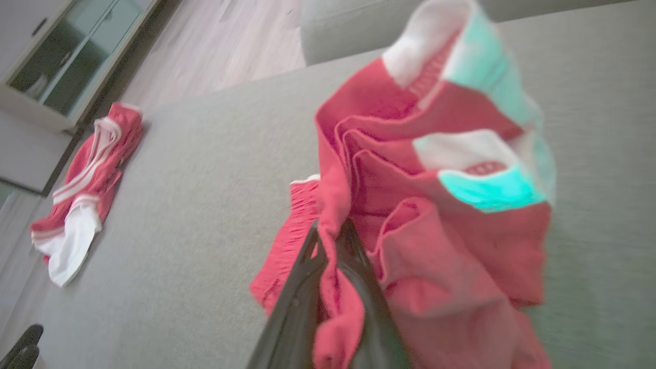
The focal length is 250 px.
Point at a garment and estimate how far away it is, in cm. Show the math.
Pixel: (64, 231)
Edges: (47, 261), (131, 106)
Size in pixels = √((131 - 47)² + (261 - 106)²) = 176 px
True size ≈ 28.9 cm
Distance from the camera = focal length × true size / size in pixels = 250 × 28.9 / 176 = 41.1 cm
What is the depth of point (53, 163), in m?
1.687
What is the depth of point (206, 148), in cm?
33.2
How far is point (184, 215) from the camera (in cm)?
29.6
